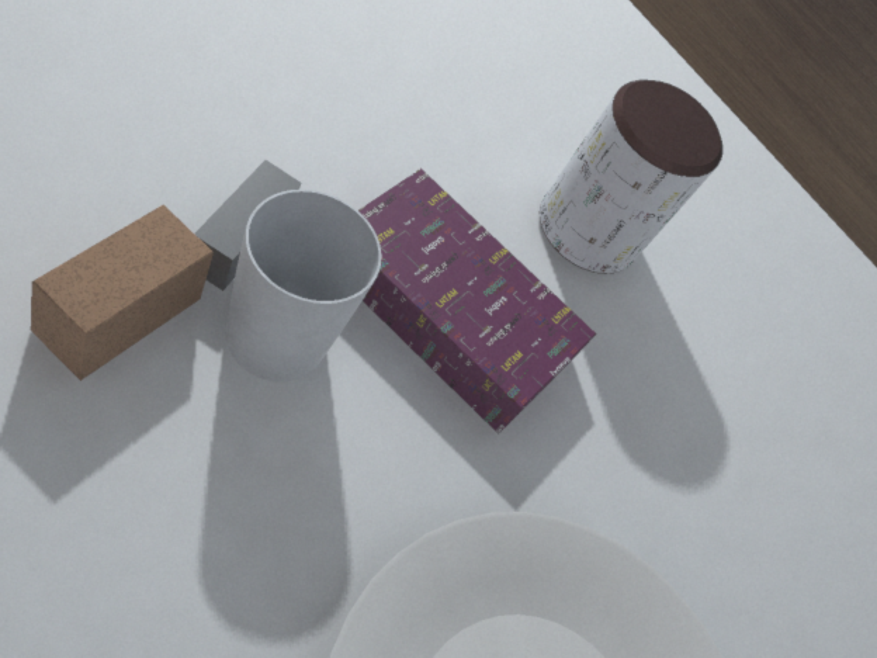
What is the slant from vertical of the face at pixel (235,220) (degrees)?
approx. 90°
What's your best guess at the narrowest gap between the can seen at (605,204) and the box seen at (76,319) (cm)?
approx. 23cm
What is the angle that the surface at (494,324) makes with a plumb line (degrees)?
approx. 90°
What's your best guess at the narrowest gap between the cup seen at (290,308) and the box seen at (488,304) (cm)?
approx. 3cm
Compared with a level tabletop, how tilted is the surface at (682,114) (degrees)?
approx. 0°
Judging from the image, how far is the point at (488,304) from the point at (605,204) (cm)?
approx. 10cm
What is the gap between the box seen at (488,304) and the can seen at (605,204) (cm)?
approx. 5cm
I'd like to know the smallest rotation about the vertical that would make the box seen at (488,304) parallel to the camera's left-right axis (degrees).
approx. 41°
